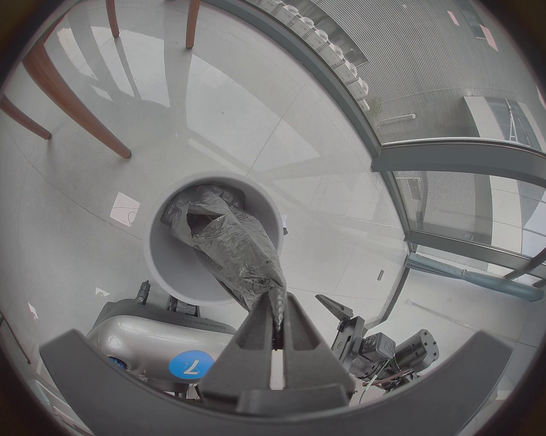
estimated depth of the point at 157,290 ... 0.332 metres
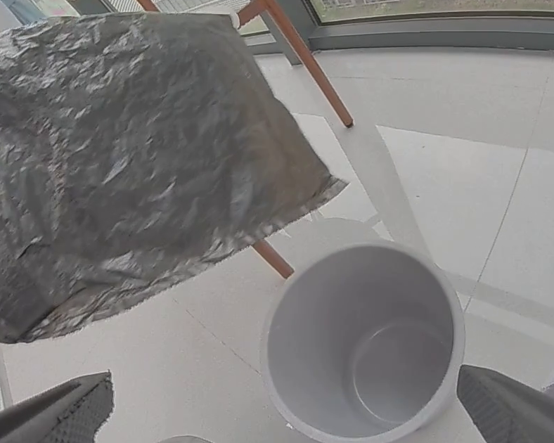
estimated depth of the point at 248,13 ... 0.638 metres
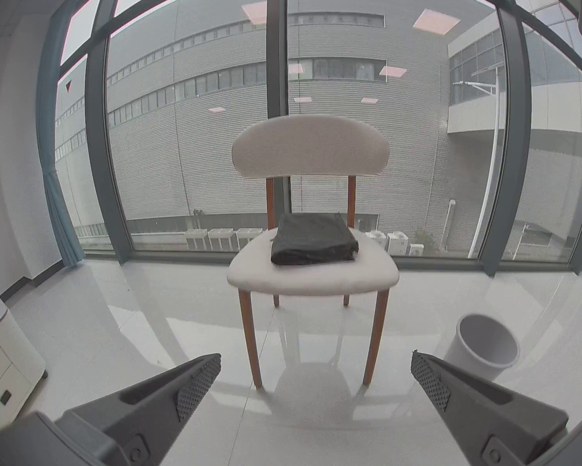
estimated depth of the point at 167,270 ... 1.217 metres
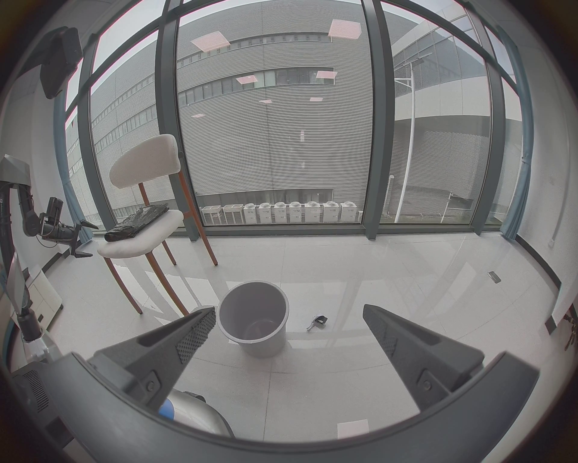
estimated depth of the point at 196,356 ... 0.455 metres
